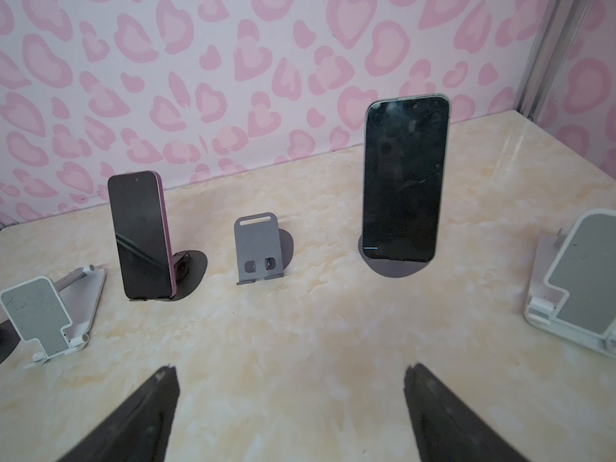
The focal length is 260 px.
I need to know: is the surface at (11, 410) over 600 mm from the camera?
No
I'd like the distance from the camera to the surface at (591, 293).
The camera is 22 cm from the surface at (591, 293).
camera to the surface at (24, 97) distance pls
Depth: 43 cm.
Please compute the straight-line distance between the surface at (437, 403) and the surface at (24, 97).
They're about 70 cm apart.
